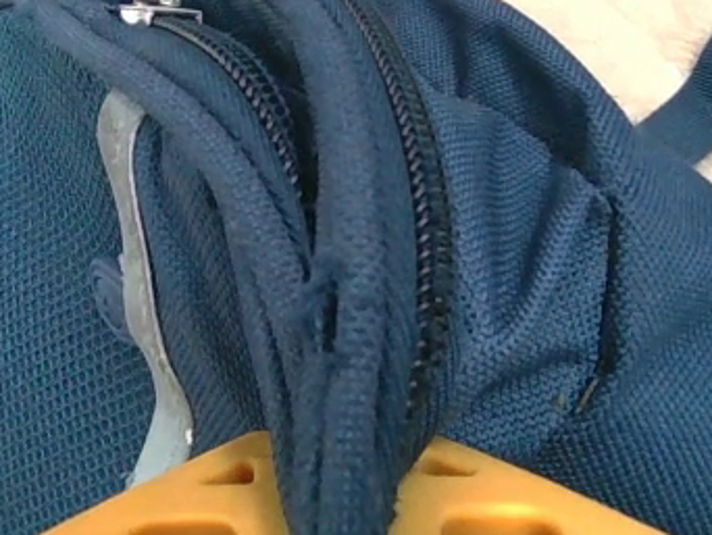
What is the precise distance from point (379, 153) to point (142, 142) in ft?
0.19

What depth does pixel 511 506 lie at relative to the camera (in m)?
0.07

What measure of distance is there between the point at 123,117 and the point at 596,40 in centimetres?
20.5

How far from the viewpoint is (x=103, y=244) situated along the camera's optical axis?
15.0 cm

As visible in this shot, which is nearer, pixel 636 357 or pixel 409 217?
pixel 409 217

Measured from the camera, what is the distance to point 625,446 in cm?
12.0

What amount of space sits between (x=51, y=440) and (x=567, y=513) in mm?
104

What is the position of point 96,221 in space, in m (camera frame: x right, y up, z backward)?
(-0.049, 0.009, -0.151)

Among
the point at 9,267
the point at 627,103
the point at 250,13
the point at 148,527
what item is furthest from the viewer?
the point at 627,103

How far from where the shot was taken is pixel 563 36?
0.960ft

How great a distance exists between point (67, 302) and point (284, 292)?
0.262 ft

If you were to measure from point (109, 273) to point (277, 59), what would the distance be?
5.7 centimetres

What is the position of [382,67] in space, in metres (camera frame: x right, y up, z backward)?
(0.003, 0.024, -0.097)

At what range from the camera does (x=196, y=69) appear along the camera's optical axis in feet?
0.37

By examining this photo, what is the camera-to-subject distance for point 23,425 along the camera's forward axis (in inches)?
5.91

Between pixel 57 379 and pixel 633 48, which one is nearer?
pixel 57 379

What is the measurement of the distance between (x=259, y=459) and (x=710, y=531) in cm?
6.9

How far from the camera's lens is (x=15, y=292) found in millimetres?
154

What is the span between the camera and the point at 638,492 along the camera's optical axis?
4.67 inches

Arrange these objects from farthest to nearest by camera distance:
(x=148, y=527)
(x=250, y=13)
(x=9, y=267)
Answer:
(x=9, y=267)
(x=250, y=13)
(x=148, y=527)

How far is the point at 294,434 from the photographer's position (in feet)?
0.25

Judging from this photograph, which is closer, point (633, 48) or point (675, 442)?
point (675, 442)

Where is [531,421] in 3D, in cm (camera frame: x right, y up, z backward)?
(2.4, -2.1, -11.7)
